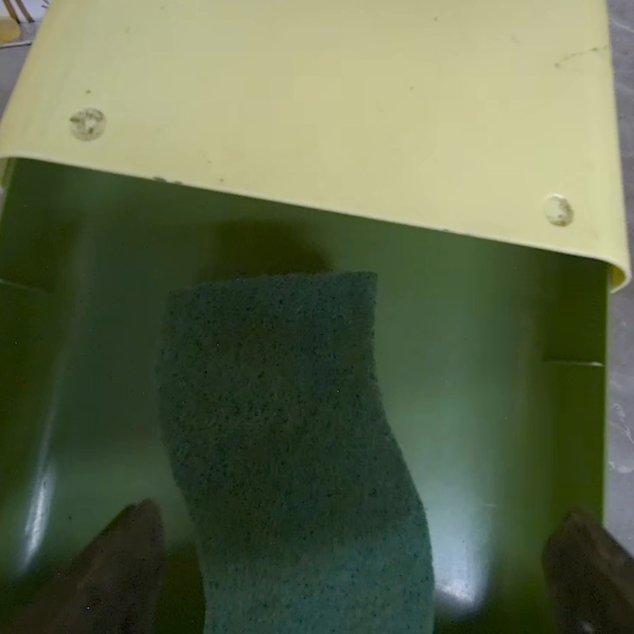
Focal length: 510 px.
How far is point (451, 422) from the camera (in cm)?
19.7
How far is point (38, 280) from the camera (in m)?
0.173
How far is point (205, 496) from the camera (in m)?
0.144
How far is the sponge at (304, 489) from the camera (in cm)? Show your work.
Real size ≈ 6.5 cm
Edge pixels: (188, 506), (409, 475)
Apparent size = √((409 − 188)² + (506 − 475)²) = 223 px
Distance from the camera = focal length × real size ÷ apparent size = 510 × 6.5 ÷ 223 = 14.9 cm
